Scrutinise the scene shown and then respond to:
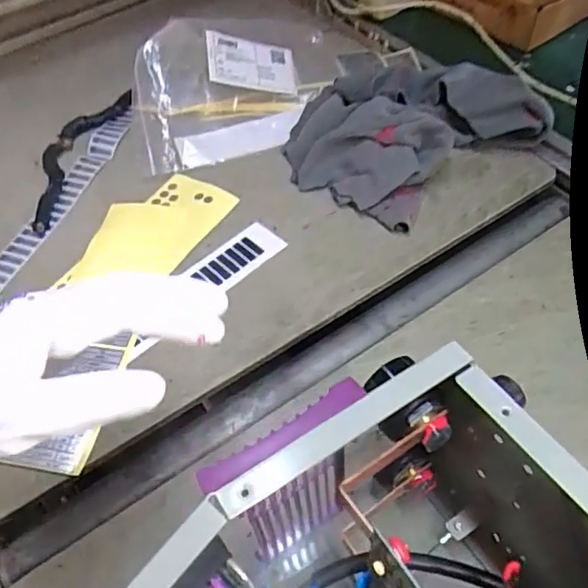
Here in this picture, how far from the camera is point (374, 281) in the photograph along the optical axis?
51.6cm

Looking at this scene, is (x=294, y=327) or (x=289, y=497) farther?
(x=294, y=327)

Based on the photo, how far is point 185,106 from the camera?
2.201 feet

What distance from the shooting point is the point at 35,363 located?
0.255 metres

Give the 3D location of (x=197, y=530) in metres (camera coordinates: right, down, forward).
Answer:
(-0.041, 0.101, 0.244)

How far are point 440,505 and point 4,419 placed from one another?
27.8 centimetres

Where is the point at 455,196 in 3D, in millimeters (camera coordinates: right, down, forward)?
(164, -100, 582)

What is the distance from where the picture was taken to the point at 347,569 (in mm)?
308

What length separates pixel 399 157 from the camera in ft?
1.883

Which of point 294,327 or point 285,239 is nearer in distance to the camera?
point 294,327

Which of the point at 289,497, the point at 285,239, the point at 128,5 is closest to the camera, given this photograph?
the point at 289,497

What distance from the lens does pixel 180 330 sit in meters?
0.279

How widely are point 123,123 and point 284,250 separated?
0.279m

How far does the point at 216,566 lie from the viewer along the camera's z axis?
263mm

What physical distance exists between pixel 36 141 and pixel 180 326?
0.595 m

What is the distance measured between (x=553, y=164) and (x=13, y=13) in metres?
0.669

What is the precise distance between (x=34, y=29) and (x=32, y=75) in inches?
2.87

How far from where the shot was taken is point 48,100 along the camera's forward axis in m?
0.737

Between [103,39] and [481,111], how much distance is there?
52.6cm

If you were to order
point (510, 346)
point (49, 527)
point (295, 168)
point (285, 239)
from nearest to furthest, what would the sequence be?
point (49, 527)
point (510, 346)
point (285, 239)
point (295, 168)

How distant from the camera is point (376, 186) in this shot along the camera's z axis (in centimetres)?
56.8

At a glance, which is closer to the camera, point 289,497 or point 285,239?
point 289,497

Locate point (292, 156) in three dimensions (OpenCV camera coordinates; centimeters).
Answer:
(-0.1, -15.0, 62.0)
